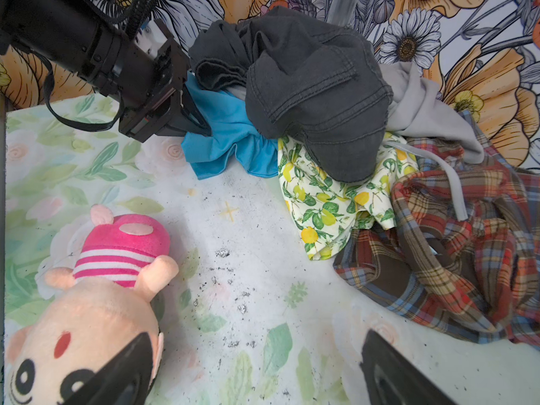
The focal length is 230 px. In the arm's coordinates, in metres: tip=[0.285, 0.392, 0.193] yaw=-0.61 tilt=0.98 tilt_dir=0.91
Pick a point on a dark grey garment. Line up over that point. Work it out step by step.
Dark grey garment: at (318, 95)
Spot straight below the gripper: (244, 347)
Gap right in the picture ≈ 0.074 m
Gap up in the picture ≈ 0.225 m
Picture right, in the arm's axes = (cos(yaw), sin(yaw)) = (cos(-0.61), sin(-0.61)) = (0.820, -0.573)
Picture up, in the arm's axes = (-sin(yaw), cos(yaw)) = (0.573, 0.820)
Move = gap right × picture right + gap up × picture up = 0.074 × (0.820, -0.573) + 0.225 × (0.573, 0.820) = (0.190, 0.142) m
Target = tip + move = (0.285, 0.392) + (0.190, 0.142) = (0.475, 0.534) m
Length of the move = √(0.190² + 0.142²) = 0.237 m
Lined up before moving (within 0.02 m)? 0.237 ≥ 0.02, so no
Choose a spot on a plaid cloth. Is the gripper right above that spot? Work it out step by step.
Plaid cloth: at (487, 279)
Spot straight below the gripper: (244, 347)
Gap right in the picture ≈ 0.256 m
Gap up in the picture ≈ 0.057 m
Picture right, in the arm's axes = (cos(yaw), sin(yaw)) = (cos(-0.61), sin(-0.61)) = (0.820, -0.573)
Picture up, in the arm's axes = (-sin(yaw), cos(yaw)) = (0.573, 0.820)
Move = gap right × picture right + gap up × picture up = 0.256 × (0.820, -0.573) + 0.057 × (0.573, 0.820) = (0.243, -0.100) m
Target = tip + move = (0.285, 0.392) + (0.243, -0.100) = (0.528, 0.292) m
Length of the move = √(0.243² + (-0.100)²) = 0.263 m
Lined up (within 0.02 m)? 0.263 ≥ 0.02, so no
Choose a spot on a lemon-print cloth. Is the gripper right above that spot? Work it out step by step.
Lemon-print cloth: at (332, 207)
Spot straight below the gripper: (244, 347)
Gap right in the picture ≈ 0.125 m
Gap up in the picture ≈ 0.165 m
Picture right, in the arm's axes = (cos(yaw), sin(yaw)) = (cos(-0.61), sin(-0.61)) = (0.820, -0.573)
Picture up, in the arm's axes = (-sin(yaw), cos(yaw)) = (0.573, 0.820)
Move = gap right × picture right + gap up × picture up = 0.125 × (0.820, -0.573) + 0.165 × (0.573, 0.820) = (0.197, 0.064) m
Target = tip + move = (0.285, 0.392) + (0.197, 0.064) = (0.482, 0.456) m
Length of the move = √(0.197² + 0.064²) = 0.207 m
Lined up (within 0.02 m)? 0.207 ≥ 0.02, so no
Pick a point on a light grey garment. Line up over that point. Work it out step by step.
Light grey garment: at (420, 114)
Spot straight below the gripper: (244, 347)
Gap right in the picture ≈ 0.237 m
Gap up in the picture ≈ 0.263 m
Picture right, in the arm's axes = (cos(yaw), sin(yaw)) = (cos(-0.61), sin(-0.61)) = (0.820, -0.573)
Picture up, in the arm's axes = (-sin(yaw), cos(yaw)) = (0.573, 0.820)
Move = gap right × picture right + gap up × picture up = 0.237 × (0.820, -0.573) + 0.263 × (0.573, 0.820) = (0.345, 0.080) m
Target = tip + move = (0.285, 0.392) + (0.345, 0.080) = (0.630, 0.472) m
Length of the move = √(0.345² + 0.080²) = 0.354 m
Lined up before moving (within 0.02 m)? 0.354 ≥ 0.02, so no
